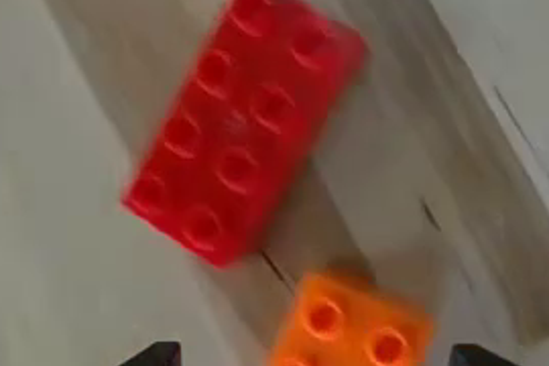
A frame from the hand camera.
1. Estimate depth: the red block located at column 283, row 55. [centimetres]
around 15.0 centimetres
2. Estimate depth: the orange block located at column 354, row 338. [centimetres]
around 15.6 centimetres
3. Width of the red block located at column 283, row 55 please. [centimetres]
around 3.3 centimetres
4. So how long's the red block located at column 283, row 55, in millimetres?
around 63 millimetres
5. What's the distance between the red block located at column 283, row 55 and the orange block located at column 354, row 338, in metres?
around 0.067 metres
